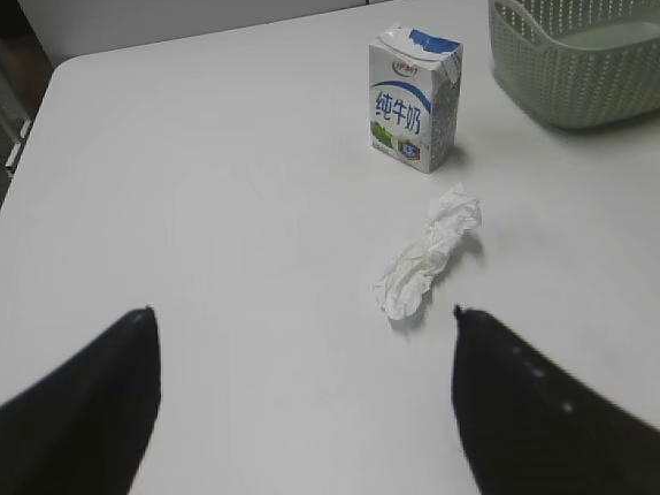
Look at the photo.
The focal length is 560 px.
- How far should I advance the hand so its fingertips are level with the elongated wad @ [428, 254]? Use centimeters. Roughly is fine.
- 25 cm
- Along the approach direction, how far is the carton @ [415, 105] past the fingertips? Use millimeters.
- 323 mm
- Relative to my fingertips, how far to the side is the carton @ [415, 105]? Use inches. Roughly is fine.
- 3 in right
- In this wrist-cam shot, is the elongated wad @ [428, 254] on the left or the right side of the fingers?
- right
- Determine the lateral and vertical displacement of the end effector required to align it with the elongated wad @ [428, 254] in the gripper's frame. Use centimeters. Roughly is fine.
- 9 cm right, 10 cm down
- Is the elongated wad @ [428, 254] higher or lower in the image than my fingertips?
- higher
